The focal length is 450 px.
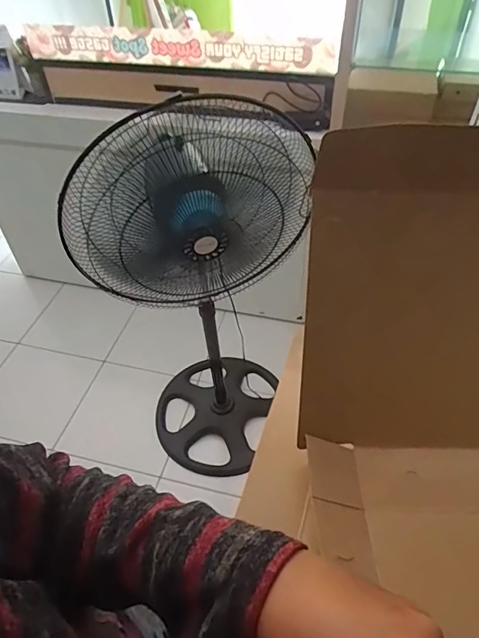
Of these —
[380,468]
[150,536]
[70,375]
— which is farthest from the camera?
[70,375]

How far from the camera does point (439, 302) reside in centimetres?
38.0

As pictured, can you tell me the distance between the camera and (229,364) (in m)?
1.77

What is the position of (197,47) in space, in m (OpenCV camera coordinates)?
(-0.126, -0.825, 1.374)

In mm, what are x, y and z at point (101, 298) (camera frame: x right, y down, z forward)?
(-607, -91, 1997)

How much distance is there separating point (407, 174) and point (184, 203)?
0.59 meters

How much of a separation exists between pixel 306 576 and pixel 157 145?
73.4cm

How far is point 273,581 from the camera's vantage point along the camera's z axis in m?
0.23

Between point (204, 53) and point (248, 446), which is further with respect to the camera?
point (248, 446)

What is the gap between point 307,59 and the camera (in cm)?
135.0

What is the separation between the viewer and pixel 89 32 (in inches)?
53.81

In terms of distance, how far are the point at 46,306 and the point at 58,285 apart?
151 mm

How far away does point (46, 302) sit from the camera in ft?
6.81

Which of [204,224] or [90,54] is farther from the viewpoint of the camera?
[90,54]

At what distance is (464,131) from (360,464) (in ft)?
0.83

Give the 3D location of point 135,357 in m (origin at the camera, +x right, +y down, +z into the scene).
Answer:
(-0.432, 0.158, 1.877)

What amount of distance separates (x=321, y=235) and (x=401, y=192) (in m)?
0.06

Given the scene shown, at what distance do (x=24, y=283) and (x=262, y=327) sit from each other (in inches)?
46.11

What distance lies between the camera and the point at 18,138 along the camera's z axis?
1629 mm

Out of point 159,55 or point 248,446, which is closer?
point 159,55

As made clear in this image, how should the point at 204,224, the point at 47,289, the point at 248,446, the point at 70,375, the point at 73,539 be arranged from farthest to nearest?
the point at 47,289
the point at 70,375
the point at 248,446
the point at 204,224
the point at 73,539

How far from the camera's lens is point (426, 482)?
35.3 cm

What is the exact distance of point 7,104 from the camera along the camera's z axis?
1.58m
